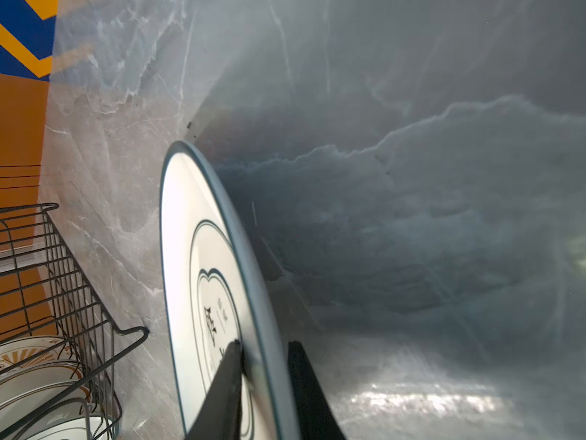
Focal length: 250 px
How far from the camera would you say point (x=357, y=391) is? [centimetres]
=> About 11.3cm
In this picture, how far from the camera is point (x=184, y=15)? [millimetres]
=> About 129mm
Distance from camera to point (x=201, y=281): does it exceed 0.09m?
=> Yes
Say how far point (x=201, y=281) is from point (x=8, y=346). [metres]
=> About 0.488m
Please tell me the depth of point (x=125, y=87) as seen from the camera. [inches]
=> About 7.1in
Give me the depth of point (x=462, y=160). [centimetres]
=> About 7.7cm
